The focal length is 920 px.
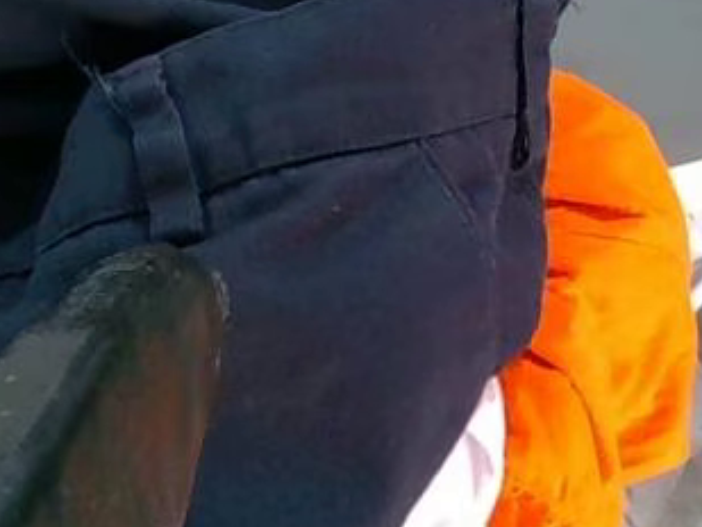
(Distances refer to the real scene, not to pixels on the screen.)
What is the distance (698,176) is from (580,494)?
1.422ft

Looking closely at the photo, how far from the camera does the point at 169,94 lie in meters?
0.19

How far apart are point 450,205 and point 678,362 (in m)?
0.13

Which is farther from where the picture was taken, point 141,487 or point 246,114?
point 246,114

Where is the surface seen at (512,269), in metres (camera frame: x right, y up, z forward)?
(0.038, -0.001, 0.212)

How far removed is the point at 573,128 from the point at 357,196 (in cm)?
13.1

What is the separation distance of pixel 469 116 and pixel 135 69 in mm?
71

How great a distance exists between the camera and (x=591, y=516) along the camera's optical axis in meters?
0.23

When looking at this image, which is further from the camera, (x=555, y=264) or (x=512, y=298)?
(x=555, y=264)

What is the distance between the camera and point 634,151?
28.9 cm

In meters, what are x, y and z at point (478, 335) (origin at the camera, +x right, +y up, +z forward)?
(0.027, -0.015, 0.196)

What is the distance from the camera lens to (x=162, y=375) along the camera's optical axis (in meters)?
0.09

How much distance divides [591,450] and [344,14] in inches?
4.90

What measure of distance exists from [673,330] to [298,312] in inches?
6.09

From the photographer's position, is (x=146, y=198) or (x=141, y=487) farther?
(x=146, y=198)

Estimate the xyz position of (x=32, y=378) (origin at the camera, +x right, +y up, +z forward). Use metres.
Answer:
(-0.024, -0.009, 0.074)

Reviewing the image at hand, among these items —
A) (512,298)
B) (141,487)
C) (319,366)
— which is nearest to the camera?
(141,487)

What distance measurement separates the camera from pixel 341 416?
173 mm

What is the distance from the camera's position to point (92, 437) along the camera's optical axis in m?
0.07

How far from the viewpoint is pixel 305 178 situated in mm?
186

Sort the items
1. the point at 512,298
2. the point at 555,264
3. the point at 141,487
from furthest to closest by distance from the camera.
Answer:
the point at 555,264 > the point at 512,298 > the point at 141,487

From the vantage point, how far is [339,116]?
0.630 feet

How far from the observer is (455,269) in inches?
7.54
